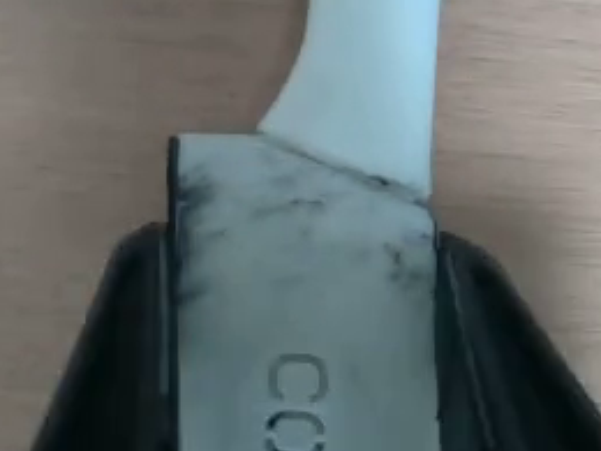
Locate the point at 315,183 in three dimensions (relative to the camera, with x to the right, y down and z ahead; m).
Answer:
(0.002, -0.006, 0.115)

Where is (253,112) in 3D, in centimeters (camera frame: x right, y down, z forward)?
(-0.8, -1.9, 13.2)

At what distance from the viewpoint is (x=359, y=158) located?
0.12m

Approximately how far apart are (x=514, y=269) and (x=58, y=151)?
0.08 m

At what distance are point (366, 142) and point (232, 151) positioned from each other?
0.02 metres

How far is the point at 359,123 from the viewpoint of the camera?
117mm

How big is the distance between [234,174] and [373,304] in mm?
28

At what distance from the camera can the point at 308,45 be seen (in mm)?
122

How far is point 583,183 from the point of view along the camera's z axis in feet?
0.44

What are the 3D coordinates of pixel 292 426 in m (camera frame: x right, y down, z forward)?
(-0.001, 0.030, 0.109)

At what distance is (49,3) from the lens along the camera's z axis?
135 mm

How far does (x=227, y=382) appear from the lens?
11.0 cm

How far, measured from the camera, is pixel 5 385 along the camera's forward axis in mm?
120

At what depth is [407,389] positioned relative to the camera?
0.11 meters

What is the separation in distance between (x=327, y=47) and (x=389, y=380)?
0.171 ft

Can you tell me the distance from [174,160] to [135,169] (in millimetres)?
17

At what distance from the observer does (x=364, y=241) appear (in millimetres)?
114
